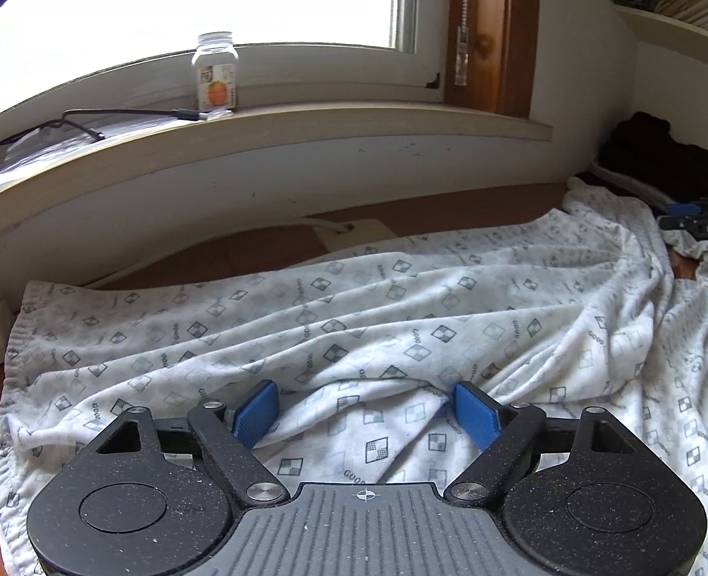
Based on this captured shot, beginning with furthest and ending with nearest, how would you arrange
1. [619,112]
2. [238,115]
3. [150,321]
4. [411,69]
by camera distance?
1. [619,112]
2. [411,69]
3. [238,115]
4. [150,321]

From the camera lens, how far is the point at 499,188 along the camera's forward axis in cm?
47.8

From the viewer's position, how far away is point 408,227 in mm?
341

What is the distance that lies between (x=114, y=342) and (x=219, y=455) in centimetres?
15.9

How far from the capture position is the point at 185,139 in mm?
220

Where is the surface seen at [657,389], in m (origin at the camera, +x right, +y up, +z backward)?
(0.196, -0.064, -0.152)

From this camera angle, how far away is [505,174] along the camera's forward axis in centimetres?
48.2

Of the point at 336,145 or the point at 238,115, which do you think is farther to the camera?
the point at 336,145

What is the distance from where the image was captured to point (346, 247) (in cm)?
30.1

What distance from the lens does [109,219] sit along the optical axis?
9.53 inches

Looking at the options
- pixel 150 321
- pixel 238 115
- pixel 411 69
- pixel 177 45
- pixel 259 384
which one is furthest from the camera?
pixel 411 69

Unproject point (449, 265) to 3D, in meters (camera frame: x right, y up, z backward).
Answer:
(0.073, 0.017, -0.257)

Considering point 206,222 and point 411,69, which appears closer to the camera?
point 206,222

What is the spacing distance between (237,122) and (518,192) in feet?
1.370

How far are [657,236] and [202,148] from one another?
23.72 inches

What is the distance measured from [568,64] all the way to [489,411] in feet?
2.090

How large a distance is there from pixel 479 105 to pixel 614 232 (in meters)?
0.259

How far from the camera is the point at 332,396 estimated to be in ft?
0.505

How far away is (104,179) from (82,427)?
6.94 inches

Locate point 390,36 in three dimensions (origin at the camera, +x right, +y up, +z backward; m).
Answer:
(0.051, 0.376, -0.416)

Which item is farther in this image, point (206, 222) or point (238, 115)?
point (206, 222)

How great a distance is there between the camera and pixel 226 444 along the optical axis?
0.244 feet

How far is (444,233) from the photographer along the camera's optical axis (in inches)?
12.53
